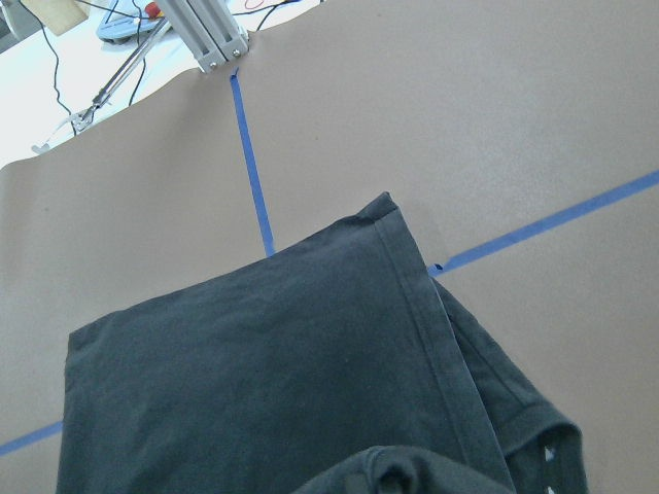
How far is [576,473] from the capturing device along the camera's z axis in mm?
265

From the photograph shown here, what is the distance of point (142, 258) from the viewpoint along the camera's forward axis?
0.477 m

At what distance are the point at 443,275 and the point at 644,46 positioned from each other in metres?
0.254

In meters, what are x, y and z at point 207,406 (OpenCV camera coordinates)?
(-0.095, 0.124, 0.368)

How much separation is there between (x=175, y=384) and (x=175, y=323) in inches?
2.15

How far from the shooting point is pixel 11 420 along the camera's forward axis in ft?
1.431

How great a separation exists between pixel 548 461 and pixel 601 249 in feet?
0.468

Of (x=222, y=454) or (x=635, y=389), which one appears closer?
(x=635, y=389)

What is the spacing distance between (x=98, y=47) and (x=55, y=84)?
0.388 feet

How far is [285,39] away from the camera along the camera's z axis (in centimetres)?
57.6

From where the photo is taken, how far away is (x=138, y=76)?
0.874m

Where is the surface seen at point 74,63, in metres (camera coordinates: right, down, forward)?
(-0.543, -0.386, 1.006)

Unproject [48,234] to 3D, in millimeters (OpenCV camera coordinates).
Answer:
(-330, -13, 556)

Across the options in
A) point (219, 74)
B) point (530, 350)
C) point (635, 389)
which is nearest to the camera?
point (635, 389)

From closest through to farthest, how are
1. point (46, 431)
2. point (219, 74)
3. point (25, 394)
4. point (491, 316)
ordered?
point (491, 316), point (46, 431), point (25, 394), point (219, 74)

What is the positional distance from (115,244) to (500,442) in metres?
0.412

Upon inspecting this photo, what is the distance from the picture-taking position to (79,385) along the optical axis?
42.1cm

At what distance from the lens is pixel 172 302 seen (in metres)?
0.431

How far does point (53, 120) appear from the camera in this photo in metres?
0.914

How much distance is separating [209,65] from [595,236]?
0.468 meters

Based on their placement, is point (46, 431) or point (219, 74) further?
point (219, 74)

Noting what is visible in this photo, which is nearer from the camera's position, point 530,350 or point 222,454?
point 530,350

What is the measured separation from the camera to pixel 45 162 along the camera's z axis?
0.639m
